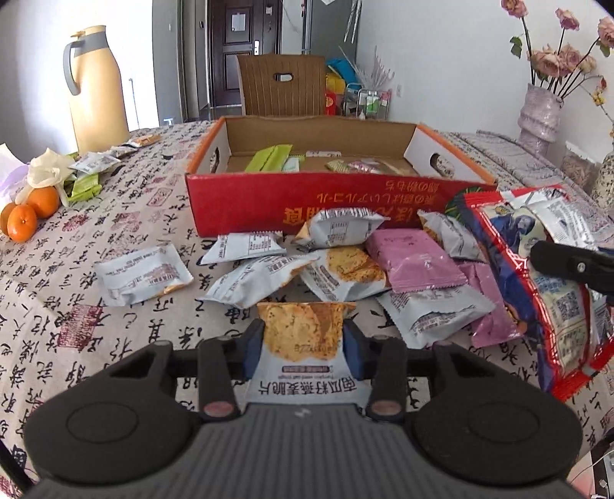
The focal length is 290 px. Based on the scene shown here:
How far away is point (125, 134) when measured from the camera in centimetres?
53.3

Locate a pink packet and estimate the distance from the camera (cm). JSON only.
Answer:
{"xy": [415, 257], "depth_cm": 22.2}

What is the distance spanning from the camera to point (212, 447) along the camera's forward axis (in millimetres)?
45

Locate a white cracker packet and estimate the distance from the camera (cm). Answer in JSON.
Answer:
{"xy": [302, 345], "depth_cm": 12.5}

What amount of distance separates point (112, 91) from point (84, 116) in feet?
0.269

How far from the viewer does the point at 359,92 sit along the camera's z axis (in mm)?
1862

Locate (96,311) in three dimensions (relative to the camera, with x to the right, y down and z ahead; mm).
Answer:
(-176, 48, 194)

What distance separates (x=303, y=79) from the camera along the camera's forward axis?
1.082 m

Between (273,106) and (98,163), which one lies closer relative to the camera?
(98,163)

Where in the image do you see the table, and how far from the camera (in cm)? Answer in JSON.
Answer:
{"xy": [114, 238], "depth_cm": 27.0}

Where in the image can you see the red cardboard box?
(326,203)

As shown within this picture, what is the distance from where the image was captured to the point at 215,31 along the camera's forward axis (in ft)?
10.972

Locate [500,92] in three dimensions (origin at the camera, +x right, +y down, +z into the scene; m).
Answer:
(0.782, -0.647, 0.797)

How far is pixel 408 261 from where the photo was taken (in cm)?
21.7

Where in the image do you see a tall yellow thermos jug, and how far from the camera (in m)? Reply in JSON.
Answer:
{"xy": [100, 88], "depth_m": 0.419}

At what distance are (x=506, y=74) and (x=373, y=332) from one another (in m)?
1.181

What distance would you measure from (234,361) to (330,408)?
4.3 cm

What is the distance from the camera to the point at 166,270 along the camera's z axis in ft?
0.722

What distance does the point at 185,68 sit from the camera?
117.42 inches

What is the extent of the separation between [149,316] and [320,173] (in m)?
0.183

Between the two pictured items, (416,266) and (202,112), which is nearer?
(416,266)

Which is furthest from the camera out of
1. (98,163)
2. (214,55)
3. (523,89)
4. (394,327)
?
(214,55)
